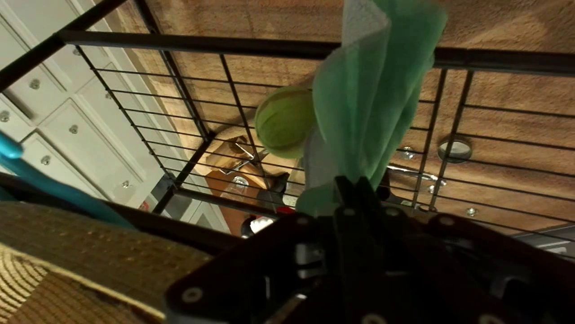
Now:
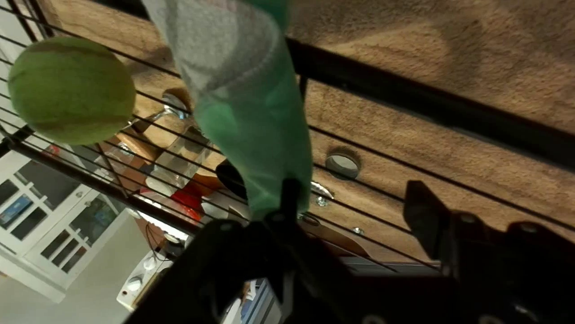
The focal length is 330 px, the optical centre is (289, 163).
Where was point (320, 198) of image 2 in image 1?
[431, 187]
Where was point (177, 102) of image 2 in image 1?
hidden
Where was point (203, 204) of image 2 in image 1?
hidden
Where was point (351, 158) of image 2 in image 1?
[462, 141]
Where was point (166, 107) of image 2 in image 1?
hidden
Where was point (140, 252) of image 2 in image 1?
hidden
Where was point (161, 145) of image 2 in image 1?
[276, 174]
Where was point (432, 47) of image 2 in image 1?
[531, 31]
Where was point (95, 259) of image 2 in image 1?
hidden
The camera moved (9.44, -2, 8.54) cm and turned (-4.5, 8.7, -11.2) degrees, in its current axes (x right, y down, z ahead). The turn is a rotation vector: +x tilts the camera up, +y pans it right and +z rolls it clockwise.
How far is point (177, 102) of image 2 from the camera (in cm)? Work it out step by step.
Match in image 1: hidden, so can't triangulate
Estimated depth ~ 44.3 cm
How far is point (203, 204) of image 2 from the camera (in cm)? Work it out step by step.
Match in image 1: hidden, so can't triangulate
Estimated depth ~ 60.2 cm
